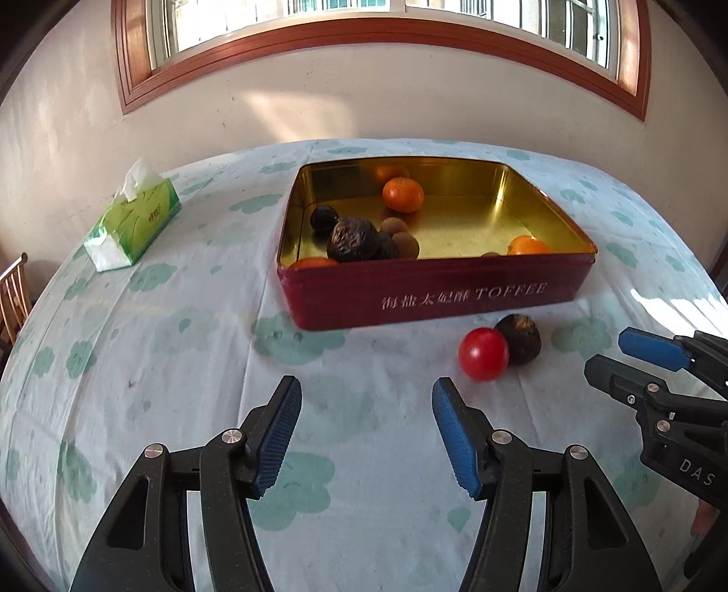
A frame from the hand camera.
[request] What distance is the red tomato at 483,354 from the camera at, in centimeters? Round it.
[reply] around 14cm
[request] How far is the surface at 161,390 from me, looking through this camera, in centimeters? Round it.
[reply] around 15cm
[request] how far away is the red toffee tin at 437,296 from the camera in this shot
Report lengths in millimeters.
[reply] around 168mm
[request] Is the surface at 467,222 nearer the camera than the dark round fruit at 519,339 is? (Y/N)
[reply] N
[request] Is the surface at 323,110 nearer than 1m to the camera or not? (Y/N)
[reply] Y
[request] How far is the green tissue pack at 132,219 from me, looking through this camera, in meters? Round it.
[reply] around 0.24m
